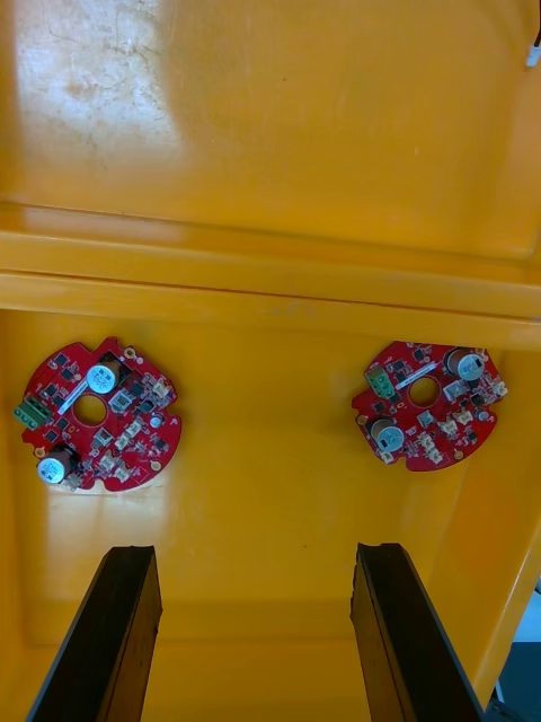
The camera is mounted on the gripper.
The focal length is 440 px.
The point at (339, 379) closer than 20 inches to the lens?
yes
Which is closest to the camera between the point at (295, 188) and the point at (178, 504)?
the point at (295, 188)
If I'm looking through this camera, how far away is the point at (396, 368)?
approximately 10.6 inches
